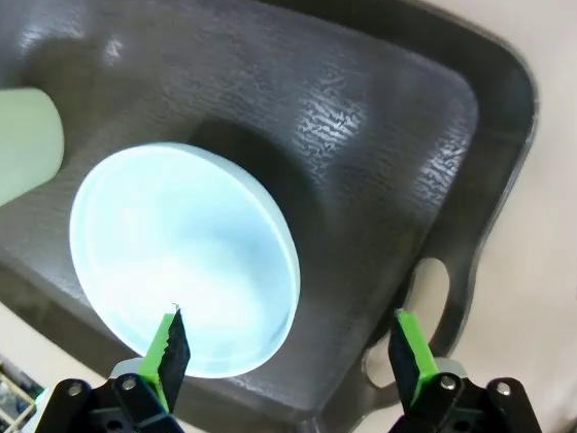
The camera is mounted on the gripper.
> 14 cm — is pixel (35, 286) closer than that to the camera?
no
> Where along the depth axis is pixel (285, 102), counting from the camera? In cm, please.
approximately 16.8 cm
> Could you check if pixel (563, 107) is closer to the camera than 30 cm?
yes
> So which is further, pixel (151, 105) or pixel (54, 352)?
pixel (54, 352)
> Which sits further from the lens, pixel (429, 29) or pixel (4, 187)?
pixel (4, 187)
